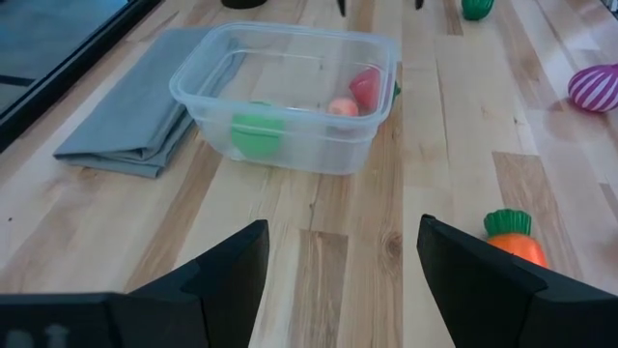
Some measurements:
[request] Tell me which is farther from the gripper's fingertips, the grey cloth near [126, 139] or the carrot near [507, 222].
[reply] the grey cloth
[request] On screen, must the carrot move down or up to reach the red strawberry near [363, 86]?
[reply] up
[request] From the gripper, is the red strawberry near [363, 86] toward the right or left edge of the image?
[reply] right
